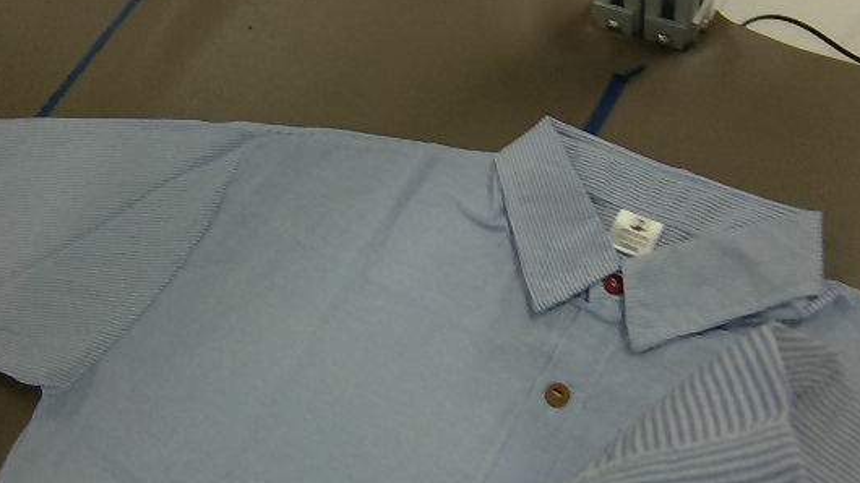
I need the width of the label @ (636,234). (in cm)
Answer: 2.6
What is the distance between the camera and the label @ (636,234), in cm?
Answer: 43.3
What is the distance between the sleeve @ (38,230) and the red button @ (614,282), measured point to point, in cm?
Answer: 40.4
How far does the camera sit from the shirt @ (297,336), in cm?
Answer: 45.5
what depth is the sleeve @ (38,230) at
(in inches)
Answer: 21.4
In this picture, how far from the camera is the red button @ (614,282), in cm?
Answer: 42.3
